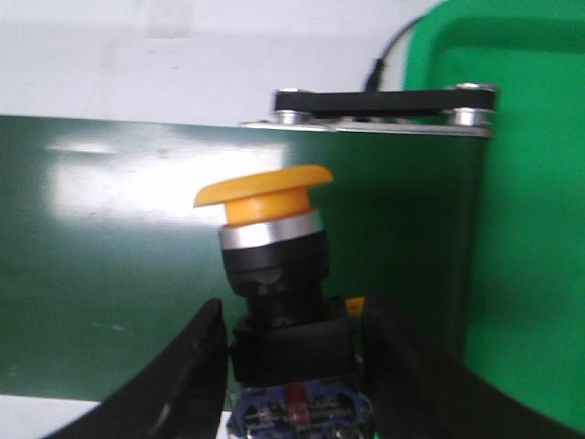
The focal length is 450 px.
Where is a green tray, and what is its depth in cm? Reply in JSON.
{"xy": [523, 46], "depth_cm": 29.2}
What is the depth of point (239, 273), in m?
0.114
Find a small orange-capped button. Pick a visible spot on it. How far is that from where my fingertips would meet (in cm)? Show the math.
Where the fingertips would meet: at (301, 332), depth ≈ 11.7 cm
Small orange-capped button: at (272, 196), depth ≈ 11.3 cm
Ahead = object depth - fingertip depth = 11.3 - 11.7 = -0.4 cm
Right of the fingertips ≈ -0.7 cm
Down from the fingertips ≈ -3.5 cm
Straight-line distance = √(ahead² + right² + down²) = √((-0.4)² + (-0.7)² + (-3.5)²) = 3.6 cm
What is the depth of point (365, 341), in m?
0.109
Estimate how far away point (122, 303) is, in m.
0.243
